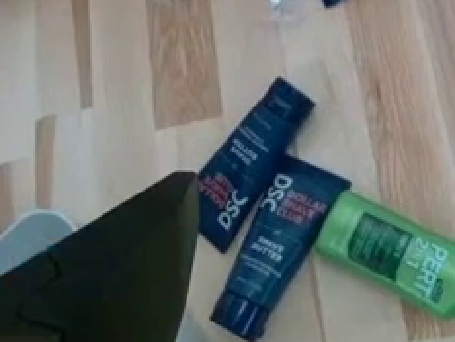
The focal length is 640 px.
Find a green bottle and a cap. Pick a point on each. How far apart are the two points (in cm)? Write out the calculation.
Green bottle: pixel (411, 258), depth ≈ 32.0 cm
Cap: pixel (241, 315), depth ≈ 33.1 cm
Offset across the image ≈ 9.2 cm
Depth offset = 33.1 − 32.0 = 1.1 cm
Distance = √(offset across the image² + depth offset²) = √(9.2² + 1.1²) = 9.3 cm
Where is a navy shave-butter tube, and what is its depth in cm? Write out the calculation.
Position in the image: (237, 174)
Edge pixels: (223, 147), (272, 178)
Size in the image = √((272 − 223)² + (178 − 147)²) = 58 px
Real size ≈ 3.4 cm
Distance = focal length × real size ÷ size in the image = 640 × 3.4 ÷ 58 = 37.5 cm
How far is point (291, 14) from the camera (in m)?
0.41
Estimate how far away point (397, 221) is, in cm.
33.1
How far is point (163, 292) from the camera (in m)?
0.09
